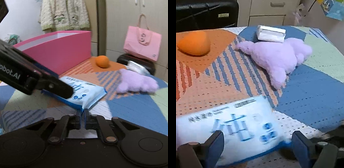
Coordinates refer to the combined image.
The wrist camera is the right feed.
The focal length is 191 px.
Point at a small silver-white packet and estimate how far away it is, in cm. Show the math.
Pixel: (270, 33)
Opposite edges: (256, 32), (285, 36)
Apparent size = sqrt((285 - 256)**2 + (36 - 32)**2) = 29 px
Real size ~ 4.6 cm
Distance = focal length * real size / apparent size = 191 * 4.6 / 29 = 30.3 cm
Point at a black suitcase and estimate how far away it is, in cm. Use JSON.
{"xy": [200, 10], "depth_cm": 73.6}
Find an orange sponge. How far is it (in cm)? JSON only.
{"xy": [194, 44], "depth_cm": 27.9}
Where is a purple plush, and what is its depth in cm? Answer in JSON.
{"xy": [277, 58], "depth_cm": 27.8}
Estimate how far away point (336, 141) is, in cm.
17.7
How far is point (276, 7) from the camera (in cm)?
113.5
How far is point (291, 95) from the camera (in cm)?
27.5
